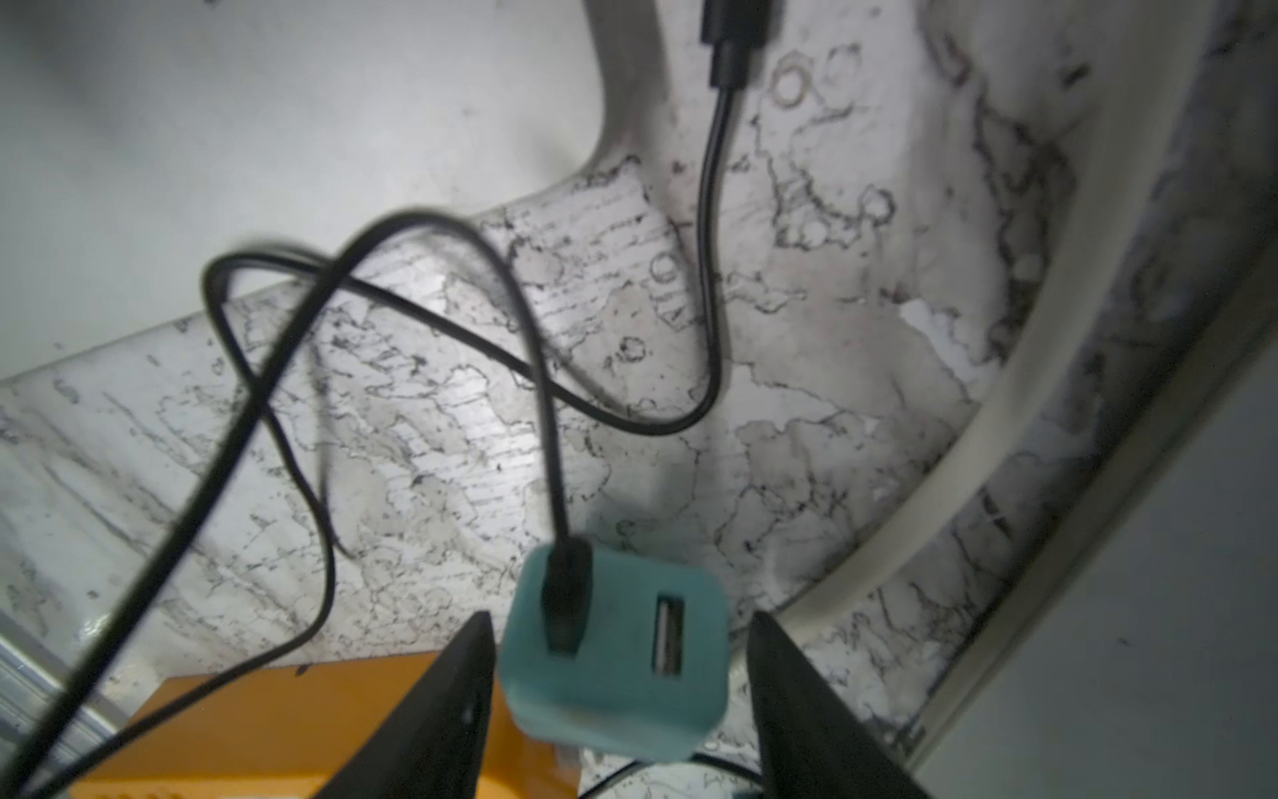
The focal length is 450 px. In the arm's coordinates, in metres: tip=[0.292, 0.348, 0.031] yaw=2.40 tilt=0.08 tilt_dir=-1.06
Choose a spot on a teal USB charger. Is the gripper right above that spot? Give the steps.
Teal USB charger: at (623, 693)
Where the gripper would land: (626, 643)
Gap right in the picture ≈ 0.000 m
Gap up in the picture ≈ 0.003 m
Picture right, in the arm's axes = (cos(yaw), sin(yaw)) = (cos(2.40), sin(2.40)) = (-0.737, 0.675)
Picture up, in the arm's axes = (-sin(yaw), cos(yaw)) = (-0.675, -0.737)
Move = gap right · picture right + gap up · picture up = 0.000 · (-0.737, 0.675) + 0.003 · (-0.675, -0.737) = (-0.002, -0.002) m
New position = tip + move = (0.292, 0.348) + (-0.002, -0.002) = (0.290, 0.346) m
Distance to move = √((-0.002)² + (-0.002)²) = 0.003 m
Lined up (within 0.02 m)? 0.003 < 0.02, so yes
